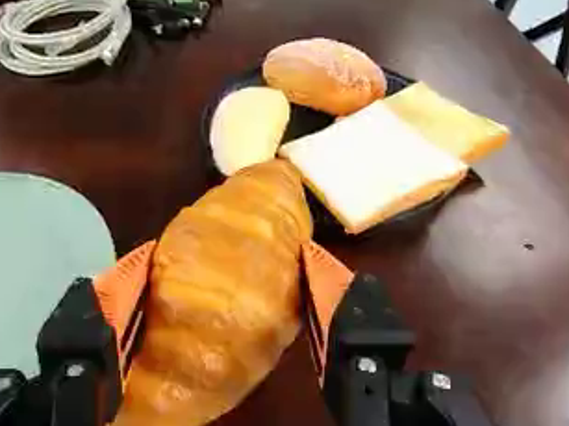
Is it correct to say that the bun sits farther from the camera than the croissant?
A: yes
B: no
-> A
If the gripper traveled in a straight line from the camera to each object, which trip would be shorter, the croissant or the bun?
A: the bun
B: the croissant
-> B
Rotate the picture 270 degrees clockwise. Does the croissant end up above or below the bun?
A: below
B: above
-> A
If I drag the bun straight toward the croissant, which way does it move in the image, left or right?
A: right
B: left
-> B
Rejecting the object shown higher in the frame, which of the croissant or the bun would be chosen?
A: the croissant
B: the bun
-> A
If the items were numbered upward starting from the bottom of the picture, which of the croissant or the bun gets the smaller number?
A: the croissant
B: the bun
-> A
